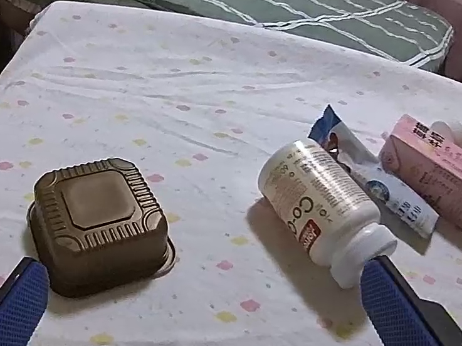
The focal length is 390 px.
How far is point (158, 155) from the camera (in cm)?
26.3
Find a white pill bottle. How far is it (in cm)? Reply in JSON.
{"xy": [320, 212], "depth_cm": 19.3}
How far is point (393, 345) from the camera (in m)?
0.085
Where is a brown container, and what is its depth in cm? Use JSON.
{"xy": [98, 224], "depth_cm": 17.6}
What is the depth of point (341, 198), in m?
0.192
